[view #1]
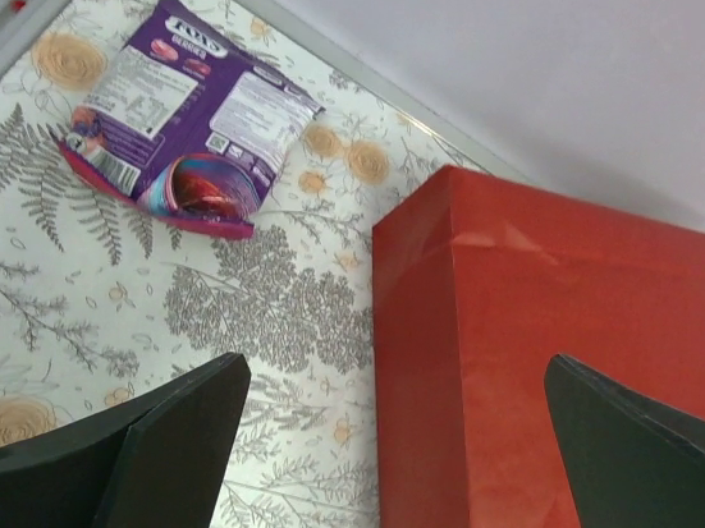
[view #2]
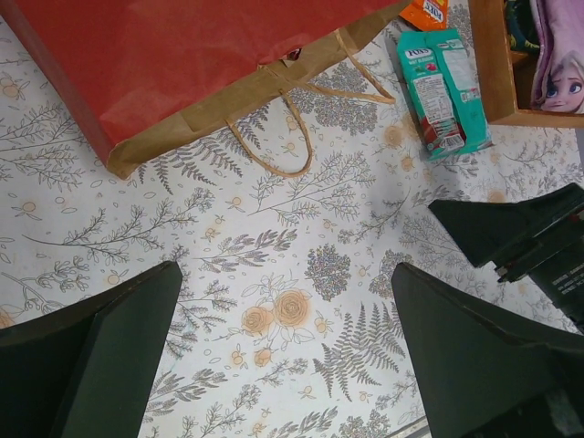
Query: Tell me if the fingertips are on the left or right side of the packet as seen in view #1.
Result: right
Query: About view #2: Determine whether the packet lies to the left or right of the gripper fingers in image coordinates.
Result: right
